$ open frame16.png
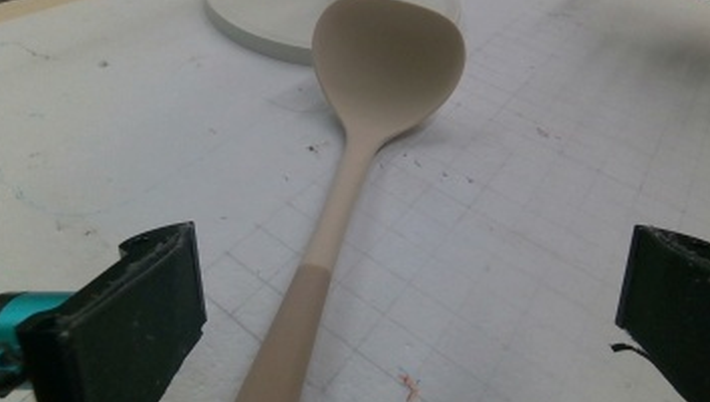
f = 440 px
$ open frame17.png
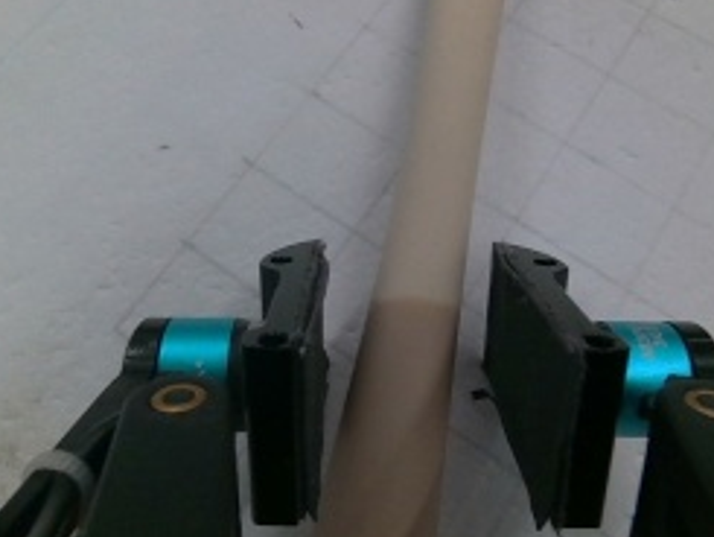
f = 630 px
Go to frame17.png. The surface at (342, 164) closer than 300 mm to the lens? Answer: Yes.
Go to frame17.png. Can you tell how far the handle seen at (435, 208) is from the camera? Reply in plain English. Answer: Roughly 100 mm.
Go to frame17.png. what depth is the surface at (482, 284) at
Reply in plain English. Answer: That's 104 mm.
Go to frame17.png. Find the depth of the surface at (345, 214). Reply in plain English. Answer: Around 121 mm.
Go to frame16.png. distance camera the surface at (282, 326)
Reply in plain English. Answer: 156 mm, roughly.
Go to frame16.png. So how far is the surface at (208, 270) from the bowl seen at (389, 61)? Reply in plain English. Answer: It's about 156 mm.
